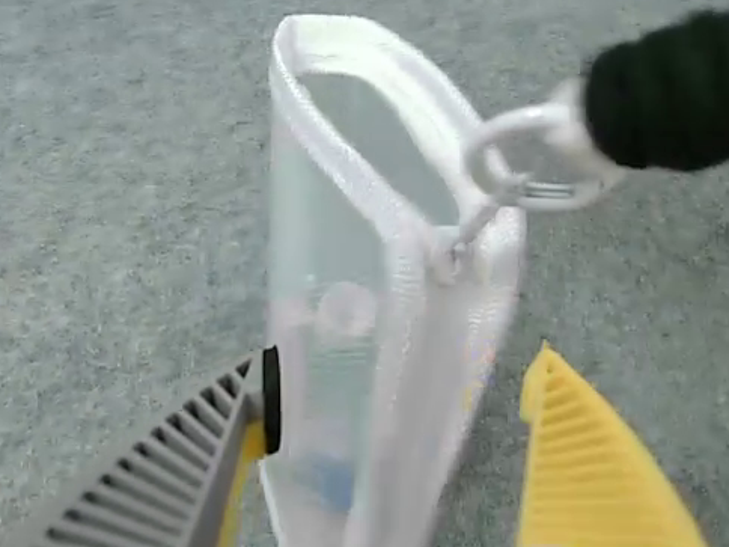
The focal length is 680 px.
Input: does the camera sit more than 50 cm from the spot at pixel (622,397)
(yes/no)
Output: no
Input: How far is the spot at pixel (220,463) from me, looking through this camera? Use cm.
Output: around 9.9 cm
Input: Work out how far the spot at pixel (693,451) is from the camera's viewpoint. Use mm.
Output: around 369 mm
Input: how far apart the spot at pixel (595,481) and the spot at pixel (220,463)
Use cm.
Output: around 5.5 cm
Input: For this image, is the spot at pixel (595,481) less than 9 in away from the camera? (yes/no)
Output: yes
